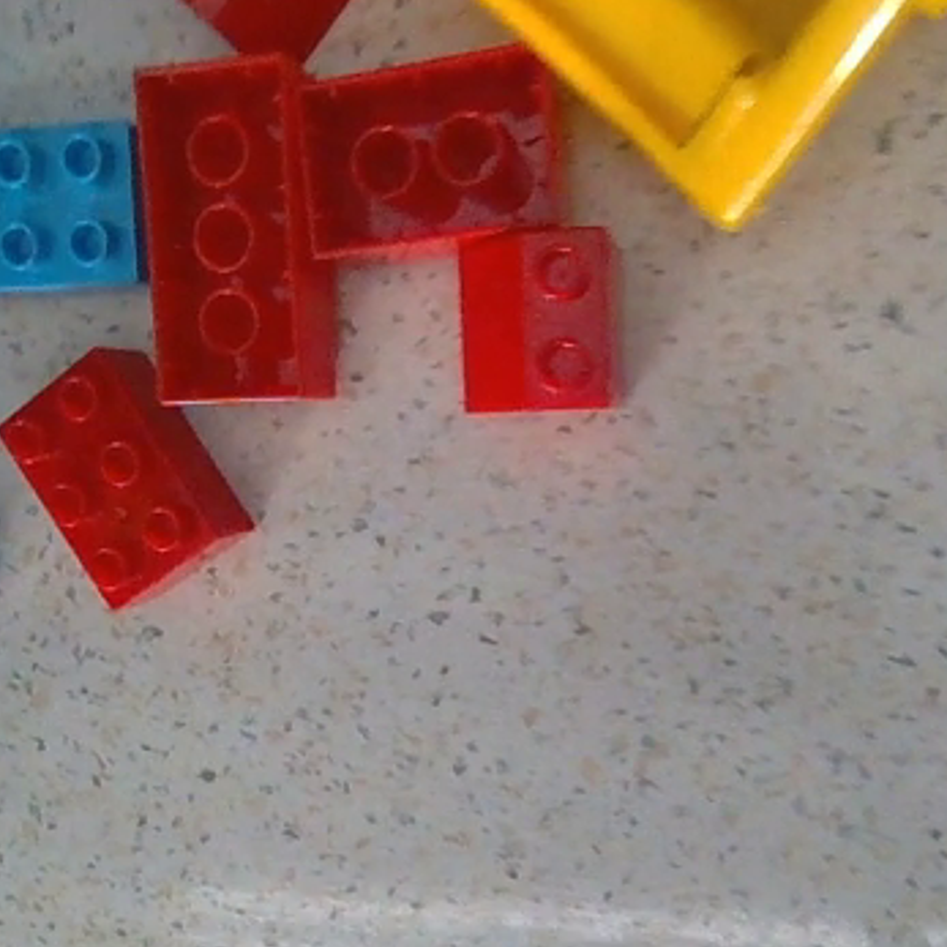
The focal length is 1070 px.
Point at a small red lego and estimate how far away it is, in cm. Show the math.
Location: (113, 462)
Edge pixels: (60, 378), (185, 570)
Size in the image = sqrt((185 - 60)^2 + (570 - 378)^2) = 229 px
Physical size: about 4.7 cm
Depth = focal length * physical size / size in the image = 1070 * 4.7 / 229 = 22.0 cm
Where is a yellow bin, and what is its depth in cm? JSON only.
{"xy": [719, 66], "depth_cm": 16.3}
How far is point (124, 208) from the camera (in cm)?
21.4
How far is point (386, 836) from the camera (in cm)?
25.0
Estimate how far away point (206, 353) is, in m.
0.213
